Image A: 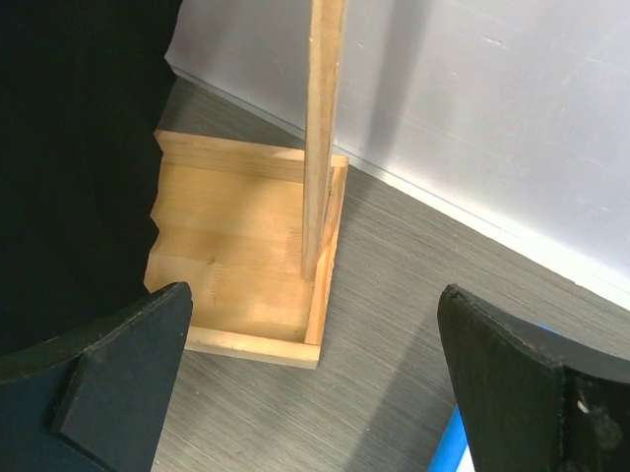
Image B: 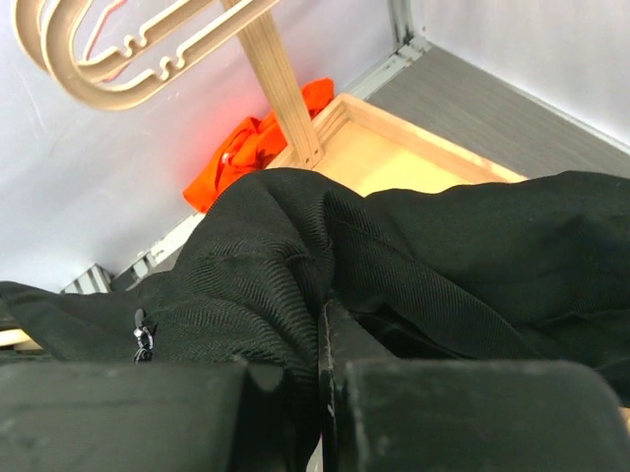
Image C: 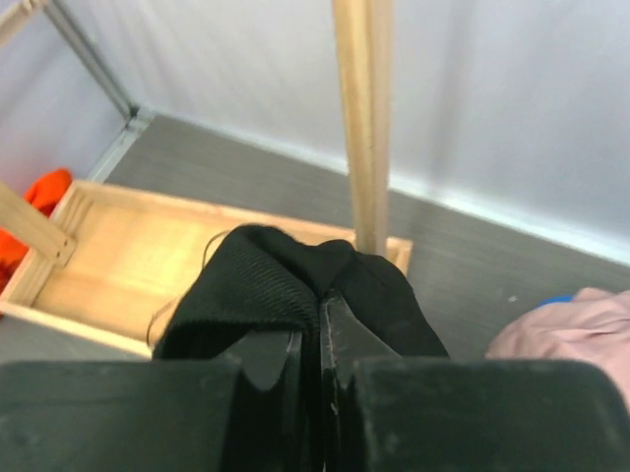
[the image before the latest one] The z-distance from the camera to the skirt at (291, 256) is five inches.
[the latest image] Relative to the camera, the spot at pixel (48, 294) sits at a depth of twenty-seven inches.
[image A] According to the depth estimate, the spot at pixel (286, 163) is twenty inches from the camera.
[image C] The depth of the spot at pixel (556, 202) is twenty-three inches.
